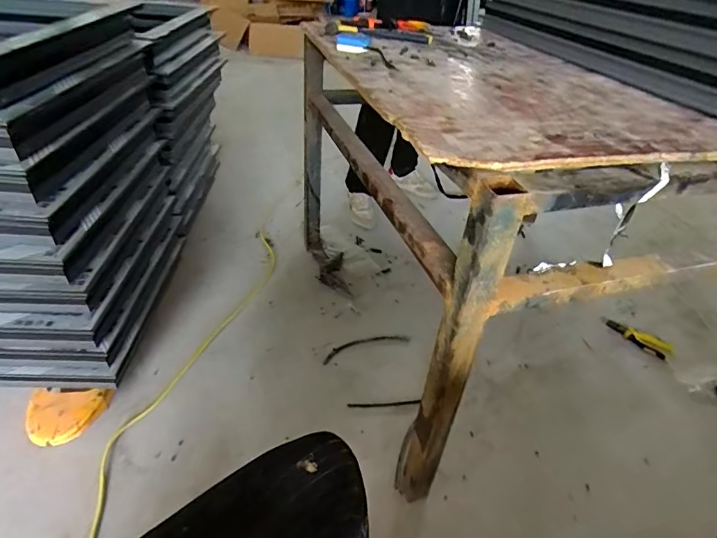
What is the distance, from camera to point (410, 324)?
1316 millimetres

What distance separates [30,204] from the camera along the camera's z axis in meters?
0.72

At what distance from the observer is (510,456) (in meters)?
1.07

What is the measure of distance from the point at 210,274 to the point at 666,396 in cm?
135.8

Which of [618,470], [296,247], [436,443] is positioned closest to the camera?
[436,443]

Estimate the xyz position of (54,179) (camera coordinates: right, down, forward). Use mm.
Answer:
(-526, -154, 783)

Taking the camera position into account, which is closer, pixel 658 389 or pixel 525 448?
pixel 525 448

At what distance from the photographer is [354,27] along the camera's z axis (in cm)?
110.7

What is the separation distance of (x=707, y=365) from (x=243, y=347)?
1.34 metres

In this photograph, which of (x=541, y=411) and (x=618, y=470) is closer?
(x=618, y=470)

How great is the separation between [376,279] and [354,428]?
1.795ft

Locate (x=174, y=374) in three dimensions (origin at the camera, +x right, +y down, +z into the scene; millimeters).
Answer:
(-463, 264, 1136)

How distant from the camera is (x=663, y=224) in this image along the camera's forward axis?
199.9cm

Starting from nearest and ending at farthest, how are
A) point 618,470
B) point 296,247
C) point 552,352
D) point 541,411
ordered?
1. point 618,470
2. point 541,411
3. point 552,352
4. point 296,247

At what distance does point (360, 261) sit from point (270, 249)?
311mm

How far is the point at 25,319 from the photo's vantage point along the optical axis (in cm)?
83.8

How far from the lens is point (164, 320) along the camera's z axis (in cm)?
122.9

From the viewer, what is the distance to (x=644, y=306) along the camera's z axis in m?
1.54

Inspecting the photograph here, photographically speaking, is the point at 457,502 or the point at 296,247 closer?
the point at 457,502

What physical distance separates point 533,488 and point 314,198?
996 millimetres

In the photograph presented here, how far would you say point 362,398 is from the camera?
113.8 centimetres

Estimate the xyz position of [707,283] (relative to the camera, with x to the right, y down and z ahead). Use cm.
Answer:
(118.7, 5.1, 153.8)

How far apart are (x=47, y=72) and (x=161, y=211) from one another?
0.48m
